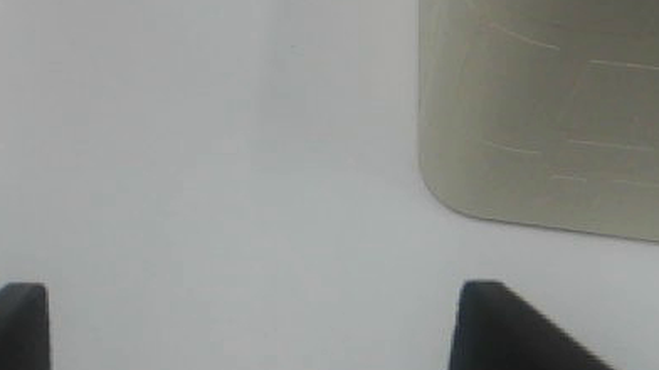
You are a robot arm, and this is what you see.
[request] distance camera the beige bin at pixel <604, 71>
Measure in millimeters. Roughly is fine. Return JSON.
[reply] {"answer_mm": 331}
[request] Could you tell me how far to the left or right the beige bin at pixel <604, 71> is from the fingers in millimeters? Roughly is fine. Return JSON. Count right as positive.
[reply] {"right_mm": 143}
